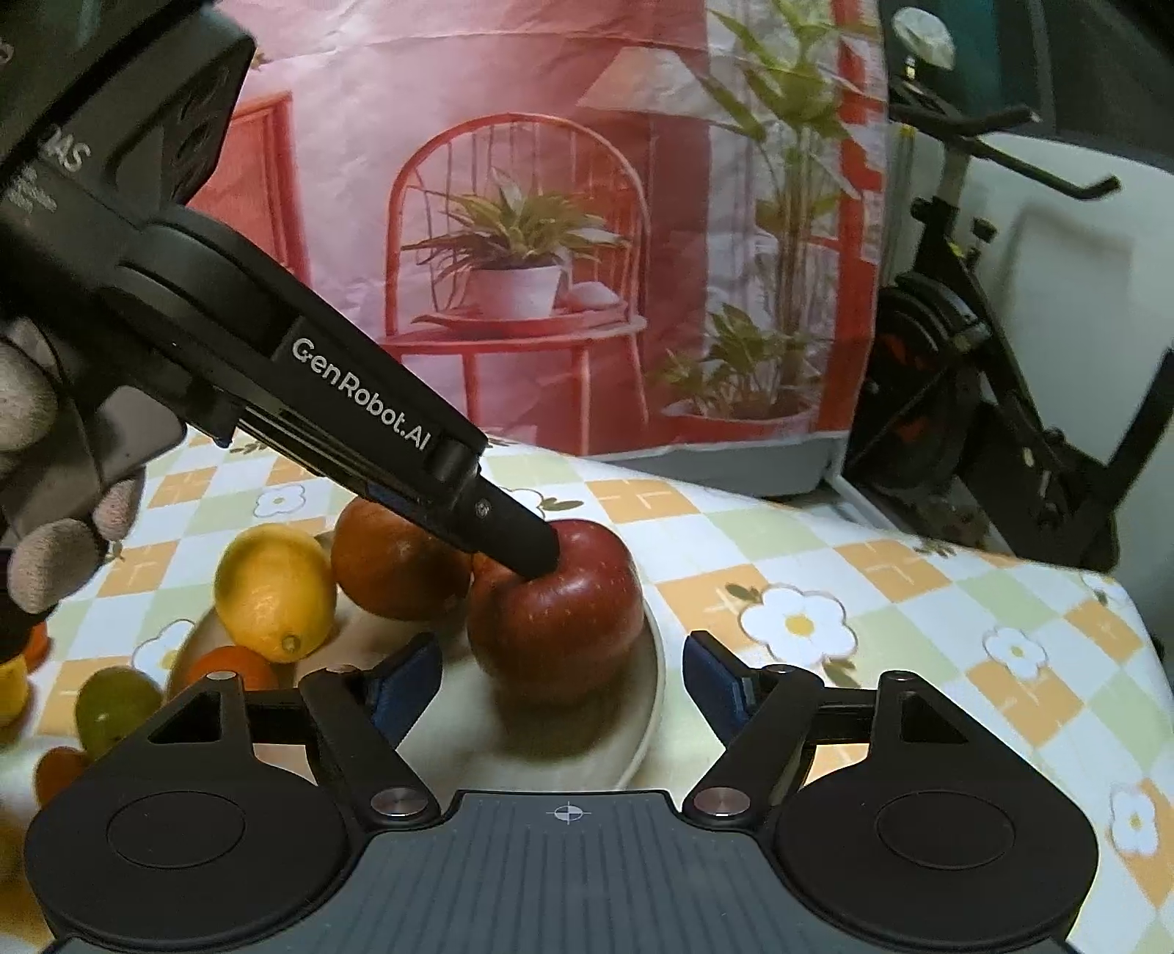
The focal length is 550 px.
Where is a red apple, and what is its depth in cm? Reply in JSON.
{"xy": [552, 637], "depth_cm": 15.2}
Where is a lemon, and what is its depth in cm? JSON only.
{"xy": [275, 591], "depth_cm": 18.7}
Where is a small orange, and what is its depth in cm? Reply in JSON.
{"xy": [254, 671], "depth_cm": 17.6}
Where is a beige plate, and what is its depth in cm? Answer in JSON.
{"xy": [470, 740], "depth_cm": 18.2}
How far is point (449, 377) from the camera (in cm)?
85.9
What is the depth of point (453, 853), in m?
0.048
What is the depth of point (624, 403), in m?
0.951
